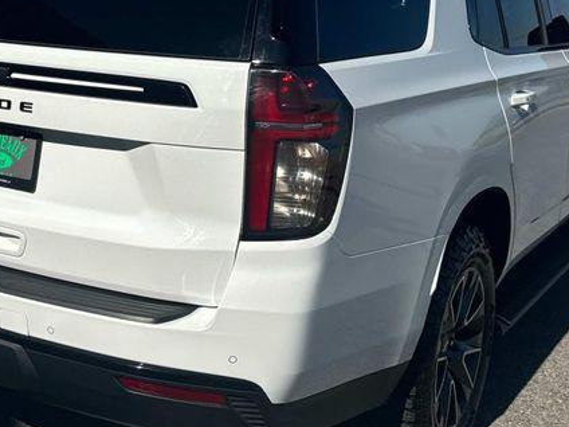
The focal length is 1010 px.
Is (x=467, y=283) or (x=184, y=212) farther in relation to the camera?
(x=467, y=283)

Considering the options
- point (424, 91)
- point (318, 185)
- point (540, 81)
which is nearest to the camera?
point (318, 185)

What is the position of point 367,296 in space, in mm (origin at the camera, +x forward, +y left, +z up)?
(2785, -216, -218)

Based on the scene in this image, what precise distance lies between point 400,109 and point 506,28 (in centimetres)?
131

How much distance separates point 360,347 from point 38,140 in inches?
40.9

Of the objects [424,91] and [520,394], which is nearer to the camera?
[424,91]

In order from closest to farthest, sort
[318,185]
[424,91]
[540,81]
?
[318,185]
[424,91]
[540,81]

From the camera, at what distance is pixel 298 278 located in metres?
2.56

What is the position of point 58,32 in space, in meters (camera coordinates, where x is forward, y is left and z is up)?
(2.67, 0.61, 0.49)

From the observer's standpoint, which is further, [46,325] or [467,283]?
[467,283]

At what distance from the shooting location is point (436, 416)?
341cm

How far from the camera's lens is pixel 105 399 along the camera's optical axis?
2701 millimetres

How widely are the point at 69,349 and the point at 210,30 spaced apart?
93cm

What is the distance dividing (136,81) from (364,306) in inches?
34.0

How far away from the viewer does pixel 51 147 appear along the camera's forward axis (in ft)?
8.77

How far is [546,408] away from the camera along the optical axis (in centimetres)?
425

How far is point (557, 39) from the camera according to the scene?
471cm

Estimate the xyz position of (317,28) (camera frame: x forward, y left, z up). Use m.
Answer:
(2.64, -0.08, 0.48)

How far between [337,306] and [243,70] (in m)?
0.66

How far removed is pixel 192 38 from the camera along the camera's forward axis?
101 inches

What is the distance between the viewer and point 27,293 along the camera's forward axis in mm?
2734

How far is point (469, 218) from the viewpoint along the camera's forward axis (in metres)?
3.52

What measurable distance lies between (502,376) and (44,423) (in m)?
2.00
